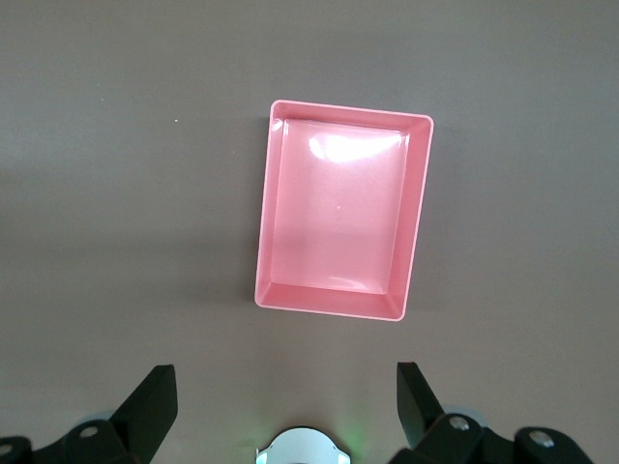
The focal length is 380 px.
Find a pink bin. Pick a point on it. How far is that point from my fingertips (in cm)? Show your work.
Where the fingertips would meet: at (287, 369), depth ≈ 16.4 cm
Pink bin: at (344, 178), depth ≈ 65.9 cm
Ahead = object depth - fingertip depth = 65.9 - 16.4 = 49.5 cm
Right of the fingertips ≈ 6.9 cm
Down from the fingertips ≈ -15.7 cm
Straight-line distance = √(ahead² + right² + down²) = √(49.5² + 6.9² + (-15.7)²) = 52.4 cm
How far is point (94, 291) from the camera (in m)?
0.711
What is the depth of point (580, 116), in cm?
62.7
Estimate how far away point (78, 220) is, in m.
0.687
